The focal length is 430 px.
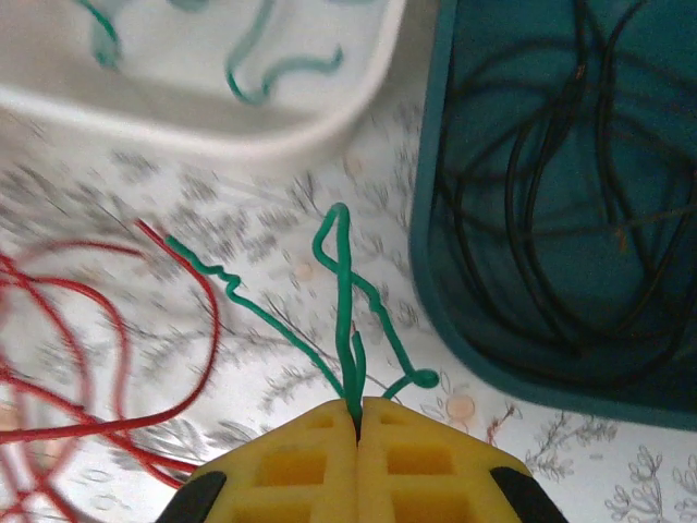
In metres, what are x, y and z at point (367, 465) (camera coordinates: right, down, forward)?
(0.002, 0.031, 0.065)

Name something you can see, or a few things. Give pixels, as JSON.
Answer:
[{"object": "teal tray", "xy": [430, 217]}, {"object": "green cable", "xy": [351, 328]}]

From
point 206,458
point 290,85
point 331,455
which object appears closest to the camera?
point 331,455

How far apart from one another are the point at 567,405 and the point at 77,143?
0.750ft

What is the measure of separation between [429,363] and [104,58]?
0.683 ft

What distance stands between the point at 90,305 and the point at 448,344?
0.157 meters

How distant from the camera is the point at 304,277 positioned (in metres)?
0.193

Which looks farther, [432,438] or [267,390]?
[267,390]

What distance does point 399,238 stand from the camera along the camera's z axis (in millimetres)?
197

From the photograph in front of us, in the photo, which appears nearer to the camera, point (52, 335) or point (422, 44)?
point (52, 335)

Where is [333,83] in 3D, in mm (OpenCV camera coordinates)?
(-9, -85, 202)

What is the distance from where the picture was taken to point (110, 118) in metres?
0.132

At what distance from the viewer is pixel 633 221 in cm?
19.6

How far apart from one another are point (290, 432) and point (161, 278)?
0.139 meters

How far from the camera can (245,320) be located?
7.47 inches

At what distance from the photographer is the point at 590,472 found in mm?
187

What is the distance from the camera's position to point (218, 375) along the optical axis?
0.186 m

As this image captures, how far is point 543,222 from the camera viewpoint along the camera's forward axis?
0.649 ft
